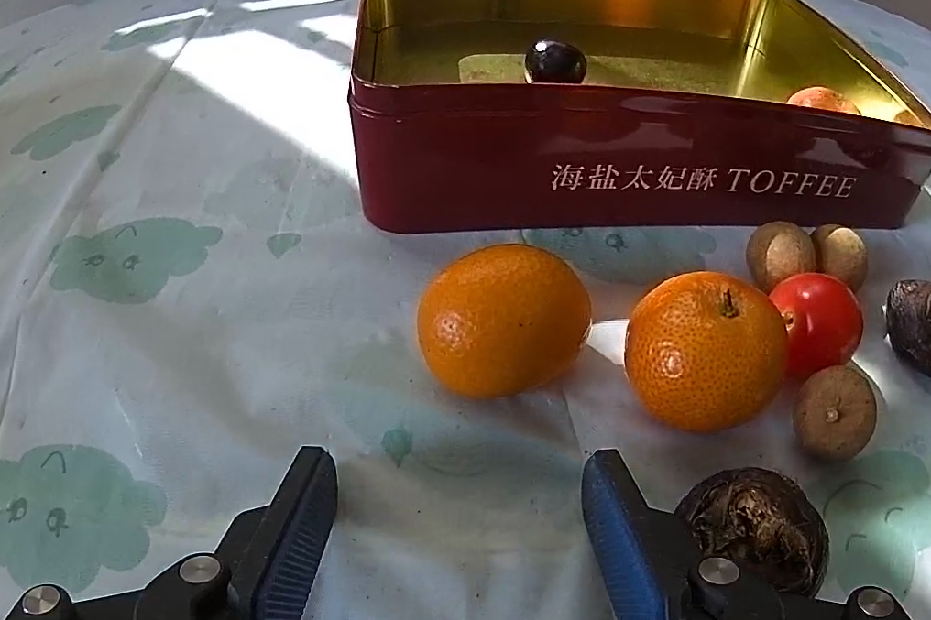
Which side of the orange at 507,315 would I tap, left or right as seen in the image, to move it closer to the small dark round fruit at 751,517? -> Left
If the orange at 507,315 should be pushed away from the small dark round fruit at 751,517, do the fingers go on its left or right side in the camera image? -> Right
